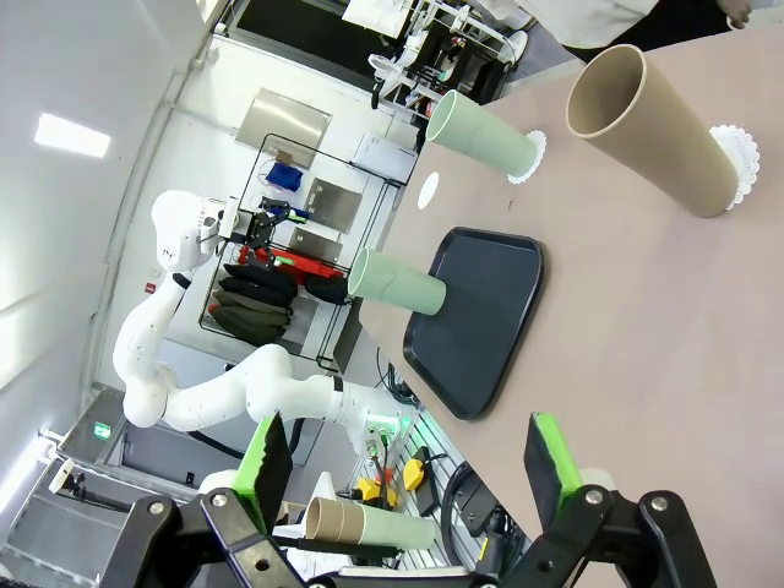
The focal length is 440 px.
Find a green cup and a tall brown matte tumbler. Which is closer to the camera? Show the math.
Green cup: pixel (380, 278), depth ≈ 72.2 cm
Tall brown matte tumbler: pixel (652, 137), depth ≈ 25.9 cm
Depths: 25.9 < 72.2
Answer: tall brown matte tumbler
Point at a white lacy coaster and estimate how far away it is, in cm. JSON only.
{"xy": [733, 140], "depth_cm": 30.7}
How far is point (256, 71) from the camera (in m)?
3.86
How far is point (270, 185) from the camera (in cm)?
412.4
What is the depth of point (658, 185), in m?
0.31
